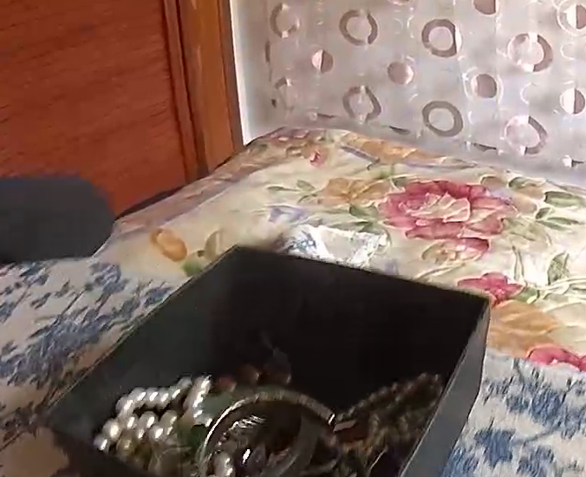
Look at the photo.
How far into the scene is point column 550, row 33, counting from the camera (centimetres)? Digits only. 164
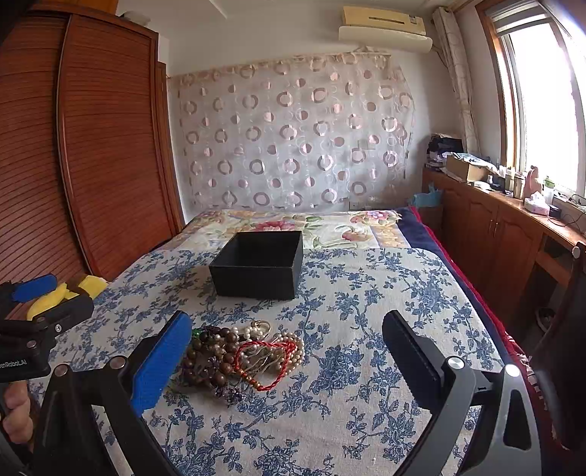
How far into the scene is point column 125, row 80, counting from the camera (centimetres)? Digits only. 79
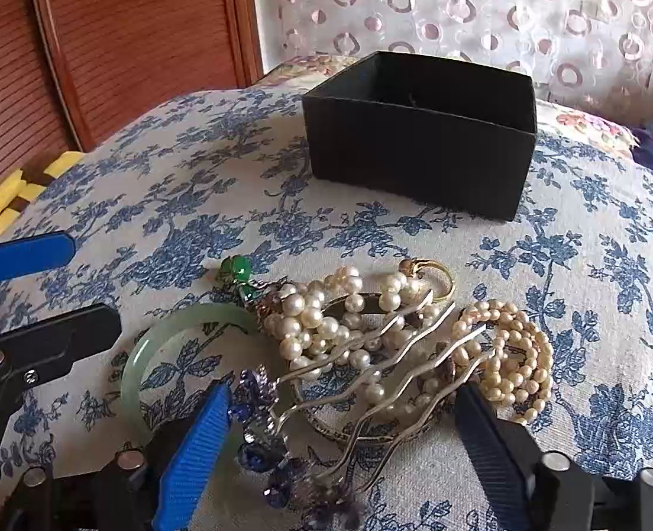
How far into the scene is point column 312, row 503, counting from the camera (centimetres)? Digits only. 9
